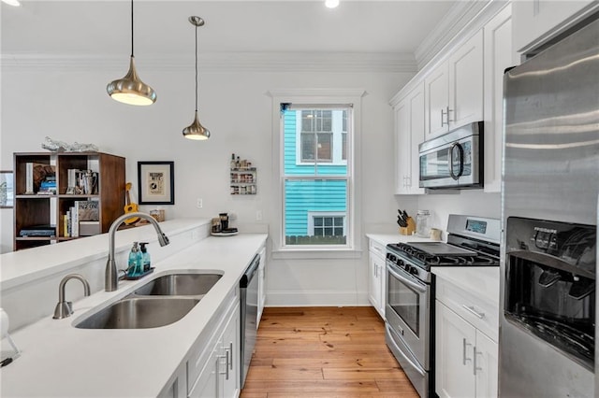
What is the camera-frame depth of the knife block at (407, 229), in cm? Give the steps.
Edge pixels: (409, 216), (409, 235)
Physical size across the view ≈ 21.7 cm
Apparent size = 235 - 216 = 19 px
Focal length ≈ 300 px
Distance from the camera = focal length · physical size / apparent size = 300 · 21.7 / 19 = 342.6 cm
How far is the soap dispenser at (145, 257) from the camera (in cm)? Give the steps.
Edge pixels: (143, 242), (147, 271)
Physical size across the view ≈ 16.9 cm
Apparent size = √((147 - 143)² + (271 - 242)²) = 29 px
Distance from the camera = focal length · physical size / apparent size = 300 · 16.9 / 29 = 174.8 cm
